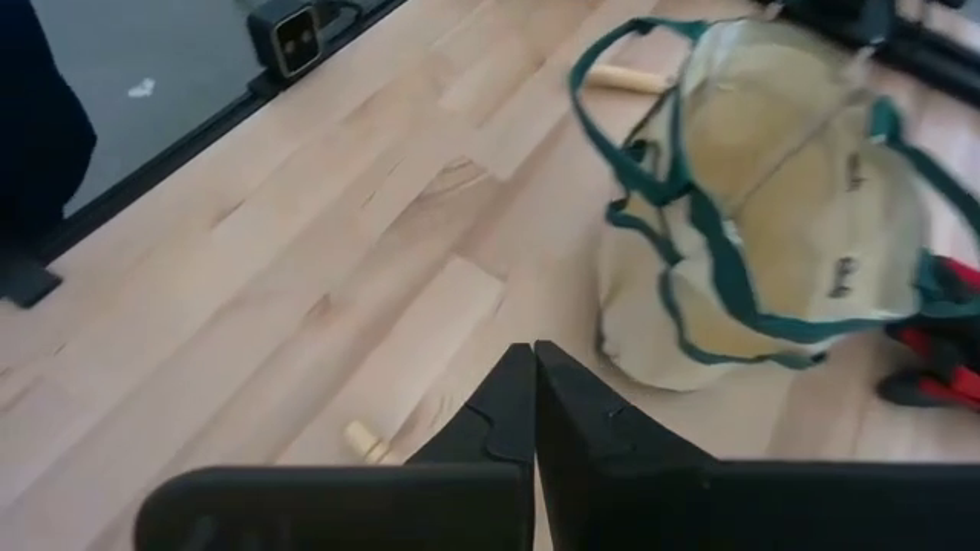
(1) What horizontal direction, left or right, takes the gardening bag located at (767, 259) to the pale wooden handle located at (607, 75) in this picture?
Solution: left
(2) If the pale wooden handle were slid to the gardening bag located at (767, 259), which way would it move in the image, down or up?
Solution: down
